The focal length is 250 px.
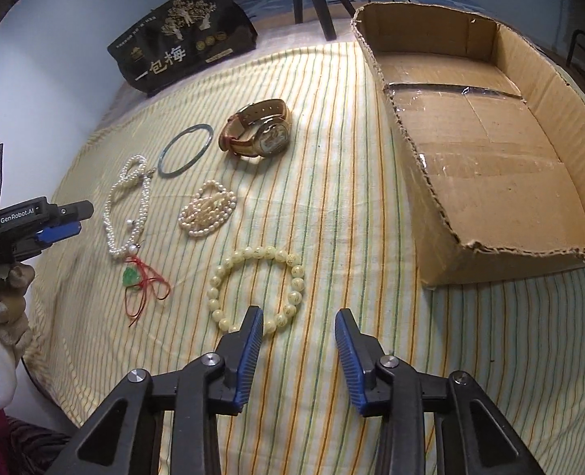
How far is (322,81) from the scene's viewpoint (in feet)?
0.699

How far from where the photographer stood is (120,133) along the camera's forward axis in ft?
1.061

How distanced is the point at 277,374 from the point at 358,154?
0.149 metres

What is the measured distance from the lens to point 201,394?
0.193 feet

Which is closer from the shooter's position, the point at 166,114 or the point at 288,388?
the point at 288,388

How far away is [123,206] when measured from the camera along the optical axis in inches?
9.09

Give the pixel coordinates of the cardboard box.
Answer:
[516,193]

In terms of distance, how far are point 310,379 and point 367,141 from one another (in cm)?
15.9

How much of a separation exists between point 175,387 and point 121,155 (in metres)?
0.347

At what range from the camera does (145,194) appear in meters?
0.224

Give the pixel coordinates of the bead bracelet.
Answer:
(259,286)

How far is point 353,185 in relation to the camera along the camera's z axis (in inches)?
6.07

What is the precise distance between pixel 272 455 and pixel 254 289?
0.342 feet

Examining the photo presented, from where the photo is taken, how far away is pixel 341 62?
0.220m

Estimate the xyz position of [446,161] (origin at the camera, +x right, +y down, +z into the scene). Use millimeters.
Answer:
(100, -51, 135)

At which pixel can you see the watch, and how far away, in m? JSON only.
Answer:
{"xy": [259, 132], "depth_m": 0.168}

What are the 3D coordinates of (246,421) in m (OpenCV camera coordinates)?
(-0.027, 0.107, 0.115)

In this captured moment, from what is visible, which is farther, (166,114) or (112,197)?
(166,114)

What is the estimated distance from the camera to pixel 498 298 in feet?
0.327

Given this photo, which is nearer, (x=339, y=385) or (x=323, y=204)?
(x=339, y=385)

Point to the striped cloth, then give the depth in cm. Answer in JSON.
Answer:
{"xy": [334, 168], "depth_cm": 16.4}
